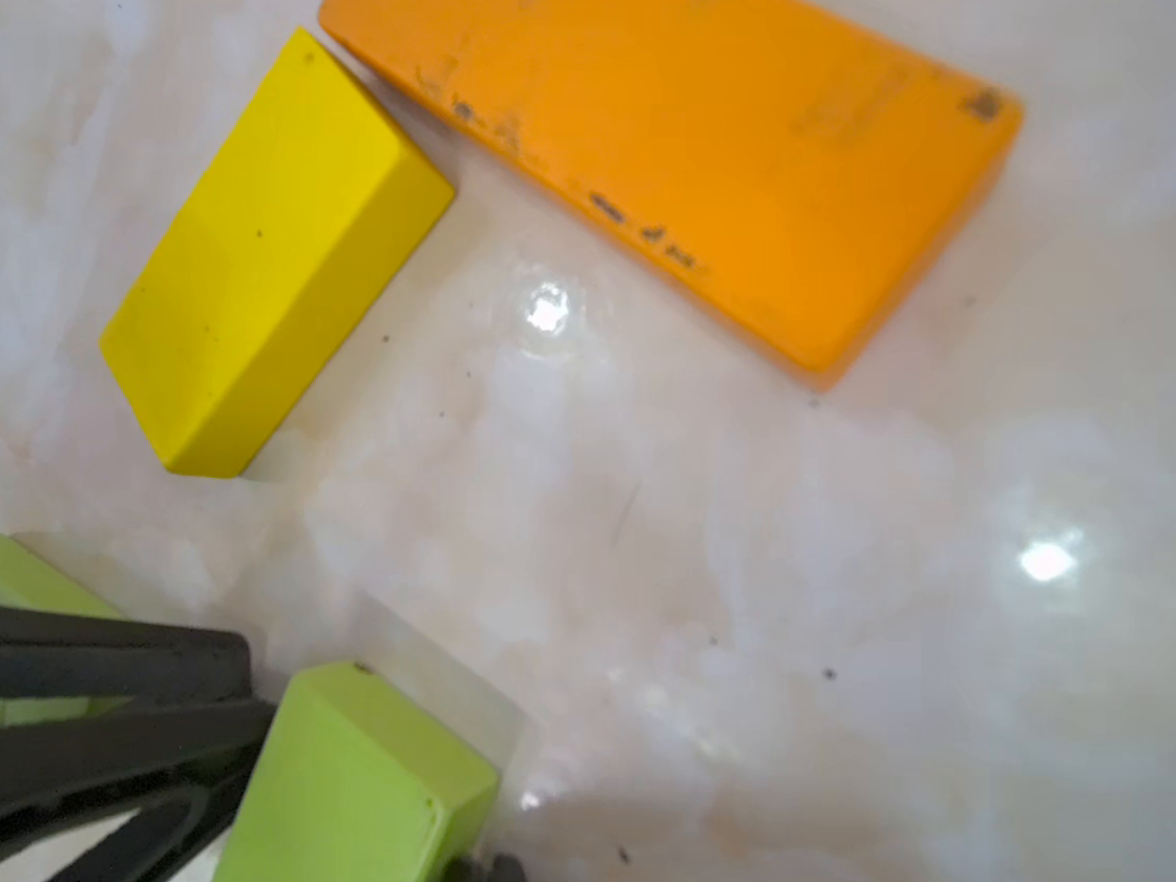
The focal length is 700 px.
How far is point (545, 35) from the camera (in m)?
0.09
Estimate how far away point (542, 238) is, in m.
0.10
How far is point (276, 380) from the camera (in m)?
0.11
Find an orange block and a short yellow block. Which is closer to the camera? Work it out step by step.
Orange block: pixel (676, 121), depth: about 7.9 cm
Short yellow block: pixel (275, 250), depth: about 10.4 cm
Comparison: 7.9 < 10.4
Closer to the camera: orange block
